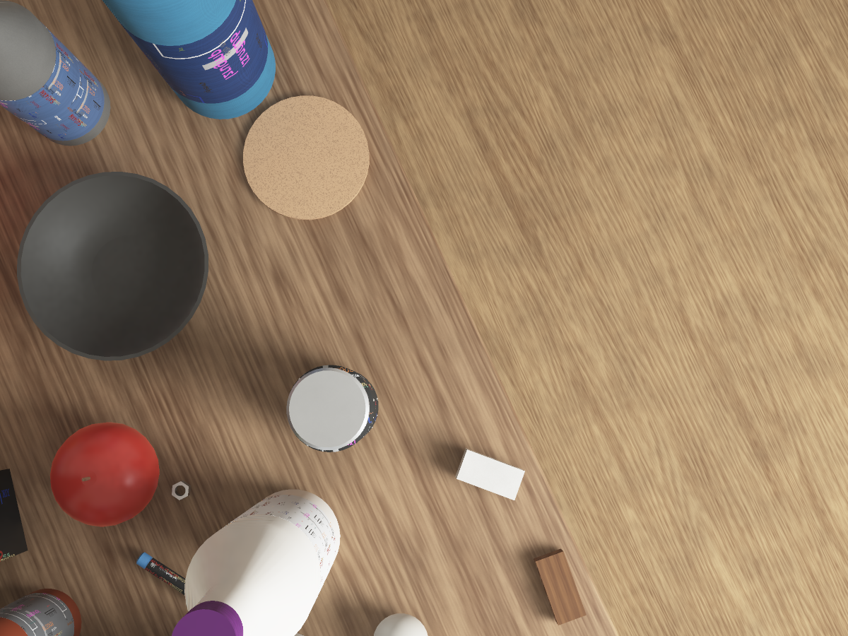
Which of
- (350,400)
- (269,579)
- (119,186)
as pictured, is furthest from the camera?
(119,186)

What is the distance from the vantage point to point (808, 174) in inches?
57.52

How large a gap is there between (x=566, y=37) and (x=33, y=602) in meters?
1.184

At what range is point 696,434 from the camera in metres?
1.422

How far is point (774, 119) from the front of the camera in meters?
1.468

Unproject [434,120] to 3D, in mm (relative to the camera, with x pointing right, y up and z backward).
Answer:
(17, 325, -1461)

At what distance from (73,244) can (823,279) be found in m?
1.186

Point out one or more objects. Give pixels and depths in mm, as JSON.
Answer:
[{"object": "bottle", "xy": [261, 569], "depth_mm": 486}, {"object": "bowl", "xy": [112, 266], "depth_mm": 719}]

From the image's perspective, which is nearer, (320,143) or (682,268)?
(320,143)

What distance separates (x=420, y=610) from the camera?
703mm

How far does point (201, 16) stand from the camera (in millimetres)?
555

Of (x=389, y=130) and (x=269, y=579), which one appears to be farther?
(x=389, y=130)

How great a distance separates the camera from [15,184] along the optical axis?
0.728 m

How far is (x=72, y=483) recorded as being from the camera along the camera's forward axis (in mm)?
639

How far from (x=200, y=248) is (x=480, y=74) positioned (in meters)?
0.892

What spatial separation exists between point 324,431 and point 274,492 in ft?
0.453

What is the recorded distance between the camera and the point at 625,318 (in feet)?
4.713

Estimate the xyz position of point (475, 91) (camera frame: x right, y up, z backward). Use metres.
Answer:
(0.084, 0.374, -1.466)
